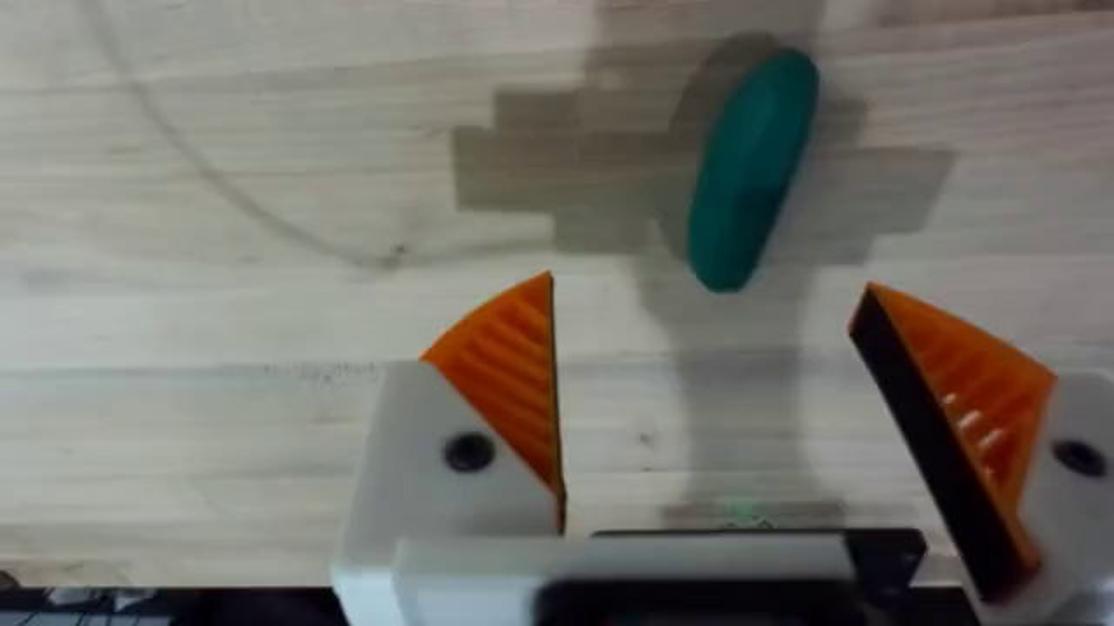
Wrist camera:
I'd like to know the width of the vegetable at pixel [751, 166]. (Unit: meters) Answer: Roughly 0.030m.
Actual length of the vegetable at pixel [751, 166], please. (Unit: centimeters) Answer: Roughly 8.0cm.
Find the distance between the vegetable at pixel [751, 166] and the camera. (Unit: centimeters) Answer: Roughly 20.3cm.
